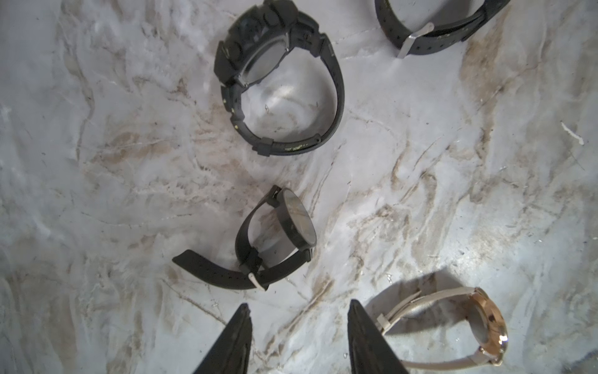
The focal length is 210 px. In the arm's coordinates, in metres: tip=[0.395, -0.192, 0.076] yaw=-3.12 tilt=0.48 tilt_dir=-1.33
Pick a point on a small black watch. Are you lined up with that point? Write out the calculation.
Small black watch: at (278, 236)
Where the gripper would land: (304, 266)
Offset right in the image ≈ -0.021 m
Offset up in the image ≈ 0.021 m
Image right, in the arm's axes = (cos(yaw), sin(yaw)) = (cos(-3.12), sin(-3.12)) = (-1.000, -0.022)
Image up, in the arm's axes = (-sin(yaw), cos(yaw)) = (0.022, -1.000)
Move = offset right * image right + offset up * image up = -0.021 * (-1.000, -0.022) + 0.021 * (0.022, -1.000) = (0.021, -0.021) m
Goal = tip + move = (0.395, -0.192) + (0.021, -0.021) = (0.416, -0.213) m
Distance to move = sqrt(0.021^2 + (-0.021)^2) = 0.030 m
Lined up (within 0.02 m)? 0.030 >= 0.02, so no
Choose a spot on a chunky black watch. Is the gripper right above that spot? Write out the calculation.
Chunky black watch: at (278, 84)
Where the gripper would land: (304, 266)
Offset right in the image ≈ -0.019 m
Offset up in the image ≈ 0.127 m
Image right, in the arm's axes = (cos(yaw), sin(yaw)) = (cos(-3.12), sin(-3.12)) = (-1.000, -0.022)
Image up, in the arm's axes = (-sin(yaw), cos(yaw)) = (0.022, -1.000)
Move = offset right * image right + offset up * image up = -0.019 * (-1.000, -0.022) + 0.127 * (0.022, -1.000) = (0.022, -0.127) m
Goal = tip + move = (0.395, -0.192) + (0.022, -0.127) = (0.417, -0.319) m
Distance to move = sqrt(0.022^2 + (-0.127)^2) = 0.129 m
Lined up (within 0.02 m)? 0.129 >= 0.02, so no
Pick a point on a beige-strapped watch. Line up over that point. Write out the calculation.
Beige-strapped watch: at (452, 326)
Where the gripper would land: (304, 266)
Offset right in the image ≈ 0.102 m
Offset up in the image ≈ -0.035 m
Image right, in the arm's axes = (cos(yaw), sin(yaw)) = (cos(-3.12), sin(-3.12)) = (-1.000, -0.022)
Image up, in the arm's axes = (-sin(yaw), cos(yaw)) = (0.022, -1.000)
Move = offset right * image right + offset up * image up = 0.102 * (-1.000, -0.022) + (-0.035) * (0.022, -1.000) = (-0.103, 0.033) m
Goal = tip + move = (0.395, -0.192) + (-0.103, 0.033) = (0.292, -0.159) m
Distance to move = sqrt((-0.103)^2 + 0.033^2) = 0.108 m
Lined up to begin with (within 0.02 m)? 0.108 >= 0.02, so no
